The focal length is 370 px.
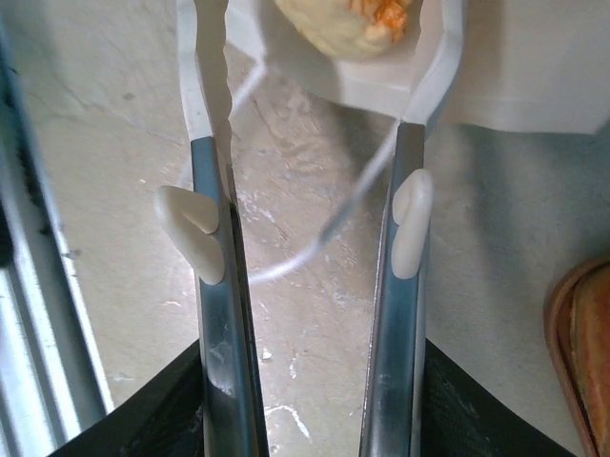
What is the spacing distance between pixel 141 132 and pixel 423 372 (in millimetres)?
186

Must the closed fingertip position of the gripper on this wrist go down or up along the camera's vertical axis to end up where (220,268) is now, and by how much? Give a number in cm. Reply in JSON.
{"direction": "up", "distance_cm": 2.4}

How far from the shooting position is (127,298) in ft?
0.657

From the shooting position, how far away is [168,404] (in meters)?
0.063

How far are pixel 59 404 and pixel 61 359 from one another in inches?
0.97

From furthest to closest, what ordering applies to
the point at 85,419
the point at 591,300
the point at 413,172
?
the point at 85,419 > the point at 591,300 > the point at 413,172

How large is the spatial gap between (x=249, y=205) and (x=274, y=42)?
3.30 inches

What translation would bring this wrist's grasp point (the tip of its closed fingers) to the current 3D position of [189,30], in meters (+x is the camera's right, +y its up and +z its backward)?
(-0.033, 0.086, -0.005)

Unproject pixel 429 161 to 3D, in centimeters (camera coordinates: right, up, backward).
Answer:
(6.1, 3.2, -18.3)

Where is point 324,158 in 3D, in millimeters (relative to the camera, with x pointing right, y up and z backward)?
(10, 34, -189)

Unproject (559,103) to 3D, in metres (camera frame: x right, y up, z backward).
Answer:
(0.121, 0.059, -0.177)

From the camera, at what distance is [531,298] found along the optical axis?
6.98 inches

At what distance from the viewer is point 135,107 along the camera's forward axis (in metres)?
0.200

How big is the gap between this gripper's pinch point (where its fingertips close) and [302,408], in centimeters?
11.2

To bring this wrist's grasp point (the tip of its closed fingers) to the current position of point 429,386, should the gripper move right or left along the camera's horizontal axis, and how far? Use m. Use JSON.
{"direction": "right", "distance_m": 0.023}

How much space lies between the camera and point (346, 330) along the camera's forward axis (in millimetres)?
187

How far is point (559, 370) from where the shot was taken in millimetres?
170

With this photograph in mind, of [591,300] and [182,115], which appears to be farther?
[182,115]

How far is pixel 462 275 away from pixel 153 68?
0.193 meters

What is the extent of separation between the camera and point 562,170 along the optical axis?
17.6 cm

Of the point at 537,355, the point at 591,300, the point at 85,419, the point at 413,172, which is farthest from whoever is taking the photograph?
the point at 85,419

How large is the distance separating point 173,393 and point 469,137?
171mm

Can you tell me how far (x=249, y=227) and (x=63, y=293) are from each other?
0.117 metres

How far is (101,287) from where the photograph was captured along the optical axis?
202 millimetres

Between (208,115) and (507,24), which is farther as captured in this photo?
(507,24)

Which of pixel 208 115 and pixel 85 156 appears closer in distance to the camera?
pixel 208 115

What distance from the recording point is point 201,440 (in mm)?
79
